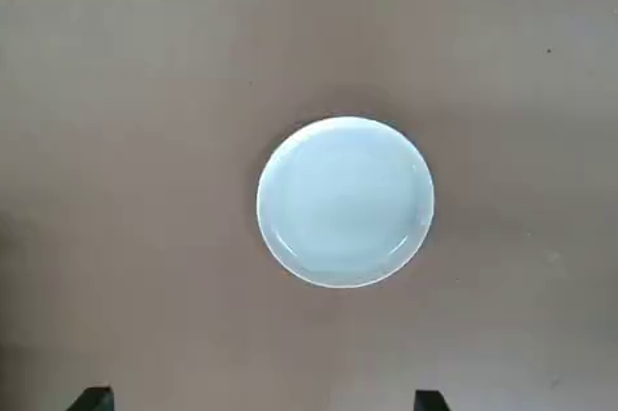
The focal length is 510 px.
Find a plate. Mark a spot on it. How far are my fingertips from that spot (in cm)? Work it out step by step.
Where the fingertips would meet: pixel (267, 397), depth ≈ 15.6 cm
Plate: pixel (346, 189), depth ≈ 54.3 cm
Ahead = object depth - fingertip depth = 54.3 - 15.6 = 38.7 cm
Right of the fingertips ≈ 6.4 cm
Down from the fingertips ≈ -9.7 cm
Straight-line distance = √(ahead² + right² + down²) = √(38.7² + 6.4² + (-9.7)²) = 40.4 cm
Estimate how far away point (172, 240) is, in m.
0.564
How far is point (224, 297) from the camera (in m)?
0.588
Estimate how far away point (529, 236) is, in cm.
57.0
